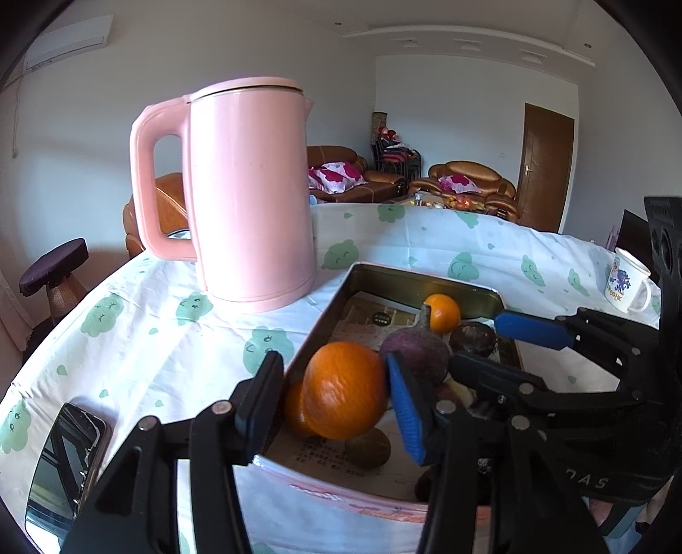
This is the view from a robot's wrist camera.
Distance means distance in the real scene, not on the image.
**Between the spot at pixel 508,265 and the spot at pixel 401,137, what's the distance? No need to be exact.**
Around 443 centimeters.

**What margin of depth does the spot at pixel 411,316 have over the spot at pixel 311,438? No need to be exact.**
My estimate is 11 centimeters.

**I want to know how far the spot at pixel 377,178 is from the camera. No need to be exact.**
Looks like 325 centimeters.

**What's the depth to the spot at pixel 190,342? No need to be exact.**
About 22 centimeters.

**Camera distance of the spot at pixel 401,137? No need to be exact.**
Depth: 381 centimeters.

